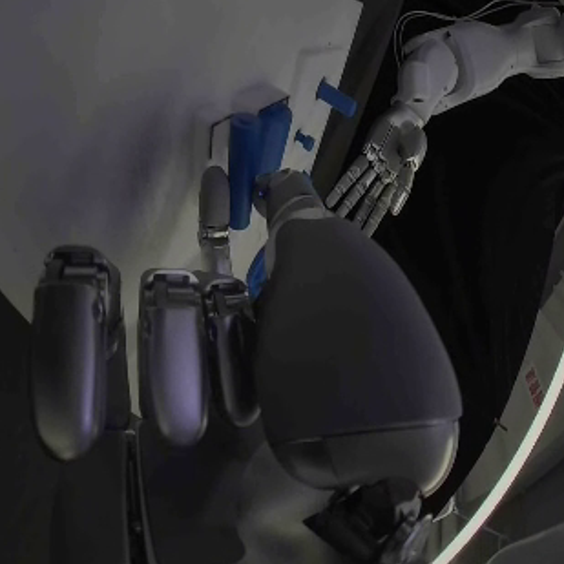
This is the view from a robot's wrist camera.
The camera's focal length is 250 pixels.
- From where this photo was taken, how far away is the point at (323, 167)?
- Close to 50.5 centimetres.
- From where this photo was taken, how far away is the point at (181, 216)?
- Close to 15.5 centimetres.
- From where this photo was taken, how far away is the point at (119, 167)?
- Close to 9.1 centimetres.
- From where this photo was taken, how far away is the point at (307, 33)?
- Close to 16.7 centimetres.
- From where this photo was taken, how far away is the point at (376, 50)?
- Close to 42.2 centimetres.
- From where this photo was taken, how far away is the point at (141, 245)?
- Close to 13.2 centimetres.
